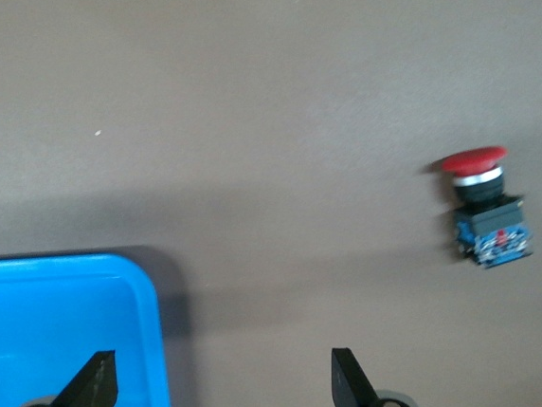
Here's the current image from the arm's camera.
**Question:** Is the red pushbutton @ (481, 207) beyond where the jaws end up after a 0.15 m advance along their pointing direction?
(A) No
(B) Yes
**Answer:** (A) No

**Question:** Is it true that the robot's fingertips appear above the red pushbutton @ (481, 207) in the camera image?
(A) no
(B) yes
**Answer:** (A) no

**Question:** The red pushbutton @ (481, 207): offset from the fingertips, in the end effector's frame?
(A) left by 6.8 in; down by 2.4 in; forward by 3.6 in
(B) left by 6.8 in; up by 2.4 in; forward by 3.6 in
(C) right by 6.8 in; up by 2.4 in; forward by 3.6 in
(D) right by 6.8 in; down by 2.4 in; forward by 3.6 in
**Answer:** (C) right by 6.8 in; up by 2.4 in; forward by 3.6 in

